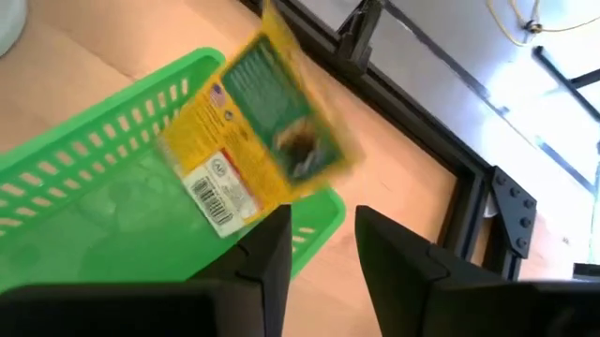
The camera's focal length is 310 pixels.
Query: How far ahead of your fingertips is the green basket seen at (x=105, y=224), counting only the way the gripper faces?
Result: About 4.8 centimeters
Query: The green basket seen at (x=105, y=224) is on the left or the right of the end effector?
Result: Left
